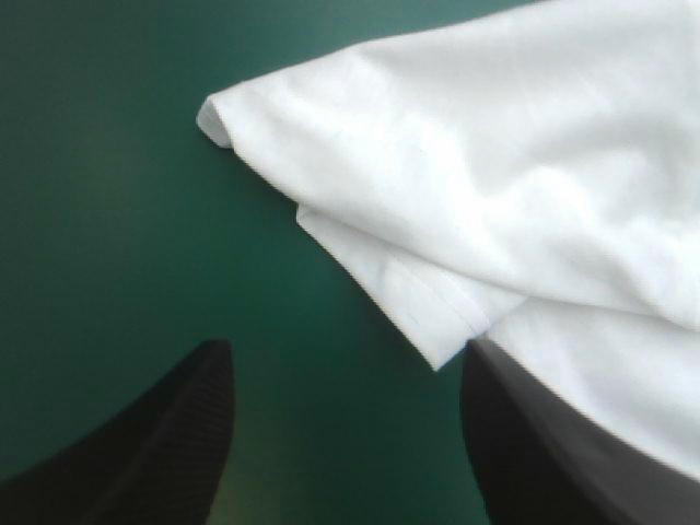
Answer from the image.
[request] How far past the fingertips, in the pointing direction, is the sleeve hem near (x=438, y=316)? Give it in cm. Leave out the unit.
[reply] 4.7
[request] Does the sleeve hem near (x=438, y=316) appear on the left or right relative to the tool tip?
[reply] right
